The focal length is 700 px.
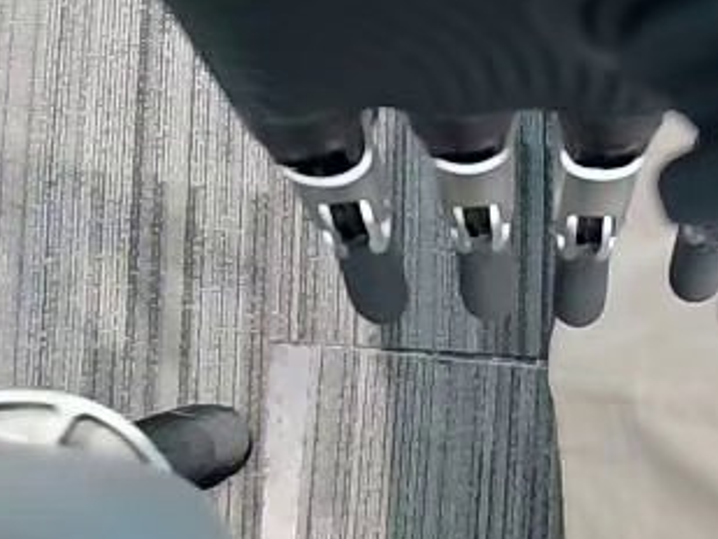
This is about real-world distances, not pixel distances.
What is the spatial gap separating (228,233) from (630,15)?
551 mm

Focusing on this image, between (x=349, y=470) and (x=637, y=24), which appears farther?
(x=349, y=470)

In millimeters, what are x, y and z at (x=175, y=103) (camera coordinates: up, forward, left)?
(124, 604, 134)

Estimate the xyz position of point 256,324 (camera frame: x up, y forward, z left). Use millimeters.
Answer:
(-46, 594, 79)

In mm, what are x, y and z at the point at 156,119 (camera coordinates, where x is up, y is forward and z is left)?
(110, 600, 147)

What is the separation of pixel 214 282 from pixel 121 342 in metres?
0.080

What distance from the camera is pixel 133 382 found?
575 mm

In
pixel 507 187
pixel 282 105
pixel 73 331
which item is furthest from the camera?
pixel 73 331

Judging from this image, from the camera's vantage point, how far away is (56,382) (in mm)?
568

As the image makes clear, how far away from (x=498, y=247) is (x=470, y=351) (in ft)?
1.483

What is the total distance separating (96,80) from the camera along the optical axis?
597 millimetres

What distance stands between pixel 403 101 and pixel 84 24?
0.566 meters

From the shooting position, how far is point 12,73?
1.935ft

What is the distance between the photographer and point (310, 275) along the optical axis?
605 millimetres

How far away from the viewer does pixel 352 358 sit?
601mm

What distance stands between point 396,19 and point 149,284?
53.2 centimetres

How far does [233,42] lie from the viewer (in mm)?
88

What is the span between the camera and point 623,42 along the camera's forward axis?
0.065 metres

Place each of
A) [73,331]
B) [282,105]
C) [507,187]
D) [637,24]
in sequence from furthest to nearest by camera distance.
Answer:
1. [73,331]
2. [507,187]
3. [282,105]
4. [637,24]

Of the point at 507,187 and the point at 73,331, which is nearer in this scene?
the point at 507,187

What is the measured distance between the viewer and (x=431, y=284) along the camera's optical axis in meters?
0.603

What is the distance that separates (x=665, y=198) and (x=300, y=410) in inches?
21.33

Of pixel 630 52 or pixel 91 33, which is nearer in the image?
pixel 630 52
